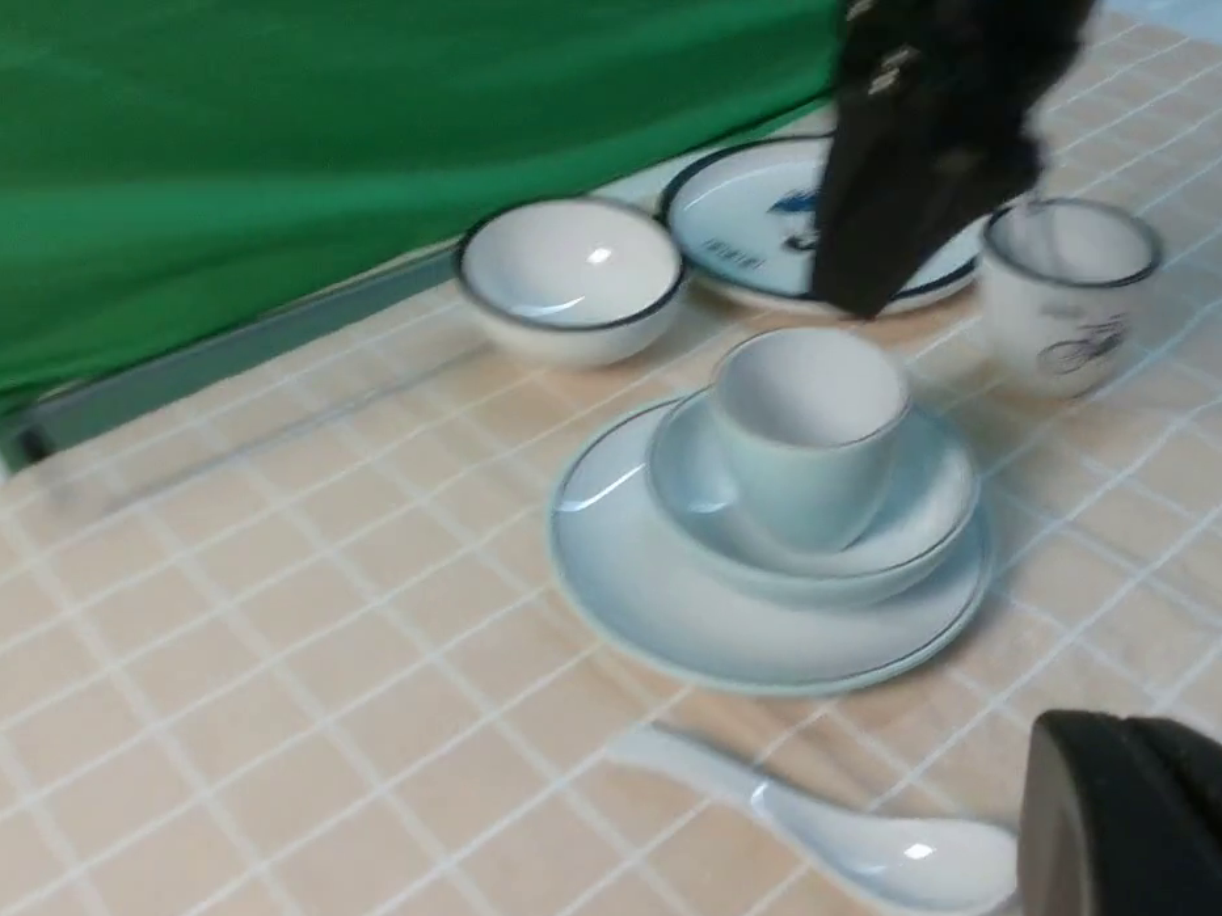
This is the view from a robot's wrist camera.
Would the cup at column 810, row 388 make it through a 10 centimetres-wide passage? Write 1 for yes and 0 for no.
1
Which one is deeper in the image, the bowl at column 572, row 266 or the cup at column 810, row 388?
the bowl
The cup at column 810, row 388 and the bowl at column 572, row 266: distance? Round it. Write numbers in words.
twenty centimetres
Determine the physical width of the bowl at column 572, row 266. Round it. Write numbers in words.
eleven centimetres
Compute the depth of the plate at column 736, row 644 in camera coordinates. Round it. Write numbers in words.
forty-five centimetres
